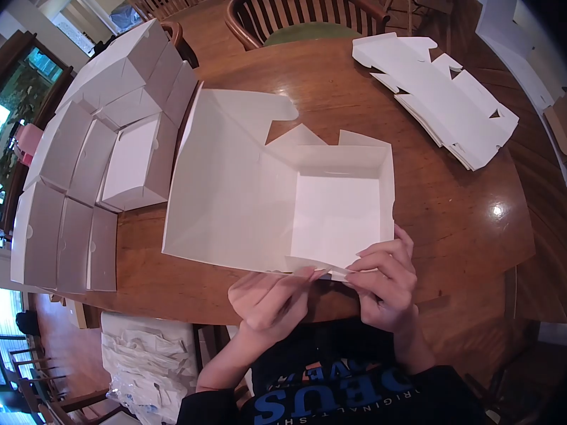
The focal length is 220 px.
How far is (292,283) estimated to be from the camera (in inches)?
7.20

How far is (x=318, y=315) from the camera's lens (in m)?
0.265

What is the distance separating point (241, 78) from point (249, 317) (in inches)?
18.24

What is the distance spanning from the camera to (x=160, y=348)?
49.0 cm

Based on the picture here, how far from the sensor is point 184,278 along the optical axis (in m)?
0.307

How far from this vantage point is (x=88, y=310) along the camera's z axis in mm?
914

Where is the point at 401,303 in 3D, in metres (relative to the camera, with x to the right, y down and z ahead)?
(0.114, 0.084, 0.174)

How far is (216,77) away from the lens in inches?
16.94

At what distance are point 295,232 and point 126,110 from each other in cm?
38.5

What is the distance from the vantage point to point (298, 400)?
0.212 metres

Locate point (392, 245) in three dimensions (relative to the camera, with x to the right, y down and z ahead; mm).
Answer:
(111, 32, 202)

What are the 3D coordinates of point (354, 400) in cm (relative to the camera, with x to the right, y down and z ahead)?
(9.8, 23.9, 19.2)

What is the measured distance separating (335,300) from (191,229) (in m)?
0.205

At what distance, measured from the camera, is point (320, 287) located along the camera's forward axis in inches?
10.74

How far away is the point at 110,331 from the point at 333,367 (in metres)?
0.814

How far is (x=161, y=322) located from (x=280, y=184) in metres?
0.606

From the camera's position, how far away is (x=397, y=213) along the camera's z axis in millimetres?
286
